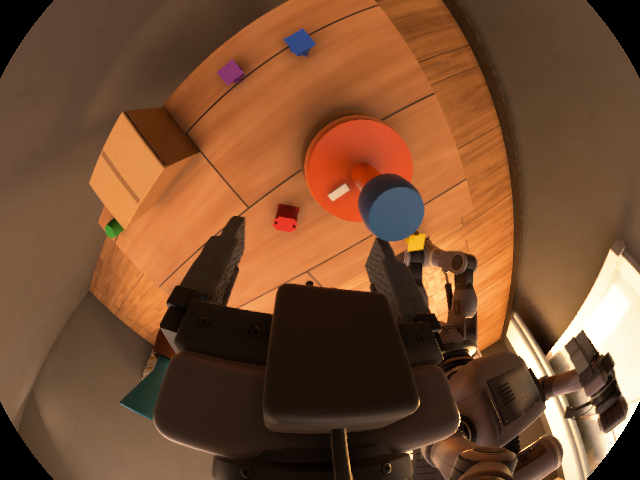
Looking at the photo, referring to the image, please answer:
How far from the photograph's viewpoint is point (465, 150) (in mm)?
964

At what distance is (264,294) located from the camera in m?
0.381

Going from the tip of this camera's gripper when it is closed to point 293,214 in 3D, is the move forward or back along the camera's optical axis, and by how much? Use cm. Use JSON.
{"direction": "forward", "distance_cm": 12.0}

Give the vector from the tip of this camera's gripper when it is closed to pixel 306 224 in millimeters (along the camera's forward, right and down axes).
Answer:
(149, -11, -24)

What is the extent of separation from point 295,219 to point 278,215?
0.023 metres

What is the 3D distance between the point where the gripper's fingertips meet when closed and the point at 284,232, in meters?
0.161

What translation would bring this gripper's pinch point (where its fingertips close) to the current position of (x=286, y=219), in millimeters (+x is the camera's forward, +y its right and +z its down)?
(110, -34, -28)

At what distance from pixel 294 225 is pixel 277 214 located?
27 mm

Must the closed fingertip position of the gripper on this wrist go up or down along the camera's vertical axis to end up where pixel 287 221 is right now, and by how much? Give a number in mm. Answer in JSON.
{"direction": "up", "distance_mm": 26}

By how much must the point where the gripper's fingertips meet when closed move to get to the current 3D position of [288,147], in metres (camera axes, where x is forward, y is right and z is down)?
(0.090, -0.031, -0.116)

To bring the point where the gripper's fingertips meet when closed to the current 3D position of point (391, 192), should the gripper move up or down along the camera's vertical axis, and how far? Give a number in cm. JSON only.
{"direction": "up", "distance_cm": 2.7}

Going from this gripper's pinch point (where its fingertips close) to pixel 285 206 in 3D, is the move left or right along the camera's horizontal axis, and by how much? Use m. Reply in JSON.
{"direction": "left", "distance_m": 0.039}

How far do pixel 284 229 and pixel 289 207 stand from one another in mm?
34

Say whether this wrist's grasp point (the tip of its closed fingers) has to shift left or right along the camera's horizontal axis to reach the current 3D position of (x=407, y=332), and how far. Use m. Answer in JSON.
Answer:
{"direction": "right", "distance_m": 0.042}

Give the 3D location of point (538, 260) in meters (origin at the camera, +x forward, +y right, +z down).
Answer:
(1.073, 1.722, 0.162)

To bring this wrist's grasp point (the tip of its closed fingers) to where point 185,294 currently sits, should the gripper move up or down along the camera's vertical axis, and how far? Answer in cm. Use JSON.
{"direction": "down", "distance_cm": 2.0}

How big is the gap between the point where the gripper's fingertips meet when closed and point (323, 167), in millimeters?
72

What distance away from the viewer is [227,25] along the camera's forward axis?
15.67 inches

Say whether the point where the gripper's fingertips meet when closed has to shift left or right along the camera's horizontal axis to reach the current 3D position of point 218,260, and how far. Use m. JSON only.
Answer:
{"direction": "left", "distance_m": 0.044}

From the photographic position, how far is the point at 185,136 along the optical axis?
0.723 ft
